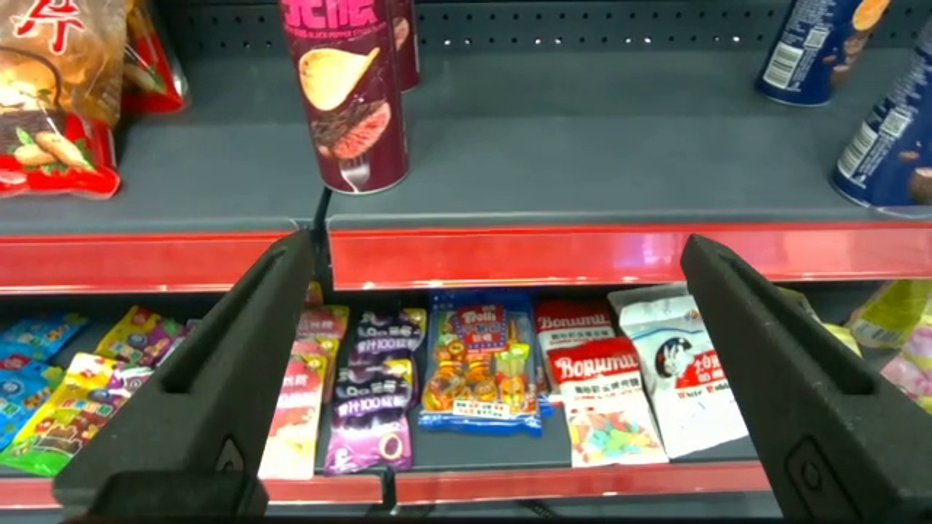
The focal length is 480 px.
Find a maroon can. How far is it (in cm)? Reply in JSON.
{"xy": [338, 29], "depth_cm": 25.6}
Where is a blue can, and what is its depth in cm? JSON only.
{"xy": [817, 48], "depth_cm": 40.5}
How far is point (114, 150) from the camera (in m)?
0.366
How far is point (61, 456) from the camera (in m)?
0.683
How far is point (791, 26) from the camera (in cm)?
41.1
